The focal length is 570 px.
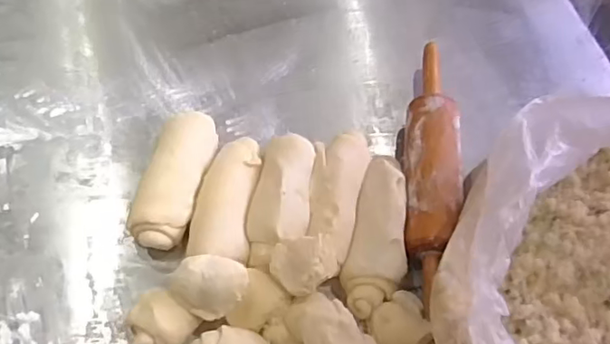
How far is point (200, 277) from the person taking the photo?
0.448 meters

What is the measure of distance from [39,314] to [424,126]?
38.5 cm

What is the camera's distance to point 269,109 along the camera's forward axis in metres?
0.616

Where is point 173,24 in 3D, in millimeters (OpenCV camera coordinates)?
(-154, -172, 667)

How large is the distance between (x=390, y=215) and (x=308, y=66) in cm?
23.0

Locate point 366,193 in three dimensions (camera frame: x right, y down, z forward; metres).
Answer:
(0.058, 0.020, 0.531)

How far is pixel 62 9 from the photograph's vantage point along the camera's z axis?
0.659 m

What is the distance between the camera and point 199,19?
67.8 cm

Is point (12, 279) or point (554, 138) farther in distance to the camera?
point (12, 279)

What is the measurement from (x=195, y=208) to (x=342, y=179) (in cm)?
13.8

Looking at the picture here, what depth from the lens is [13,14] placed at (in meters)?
0.656

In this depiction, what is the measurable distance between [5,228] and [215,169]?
0.197 metres

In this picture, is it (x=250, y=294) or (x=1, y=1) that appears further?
(x=1, y=1)

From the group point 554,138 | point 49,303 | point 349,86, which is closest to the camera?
point 554,138

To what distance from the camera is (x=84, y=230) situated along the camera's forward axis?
521 millimetres

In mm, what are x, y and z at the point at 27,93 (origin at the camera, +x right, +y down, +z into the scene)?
(-290, -82, 596)

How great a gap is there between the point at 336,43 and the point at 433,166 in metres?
0.229

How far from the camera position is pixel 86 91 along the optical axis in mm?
605

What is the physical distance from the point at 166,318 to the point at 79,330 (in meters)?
0.082

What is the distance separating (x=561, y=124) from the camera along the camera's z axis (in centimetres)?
43.4

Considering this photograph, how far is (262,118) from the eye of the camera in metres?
0.608

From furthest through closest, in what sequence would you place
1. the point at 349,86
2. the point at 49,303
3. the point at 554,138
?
the point at 349,86
the point at 49,303
the point at 554,138
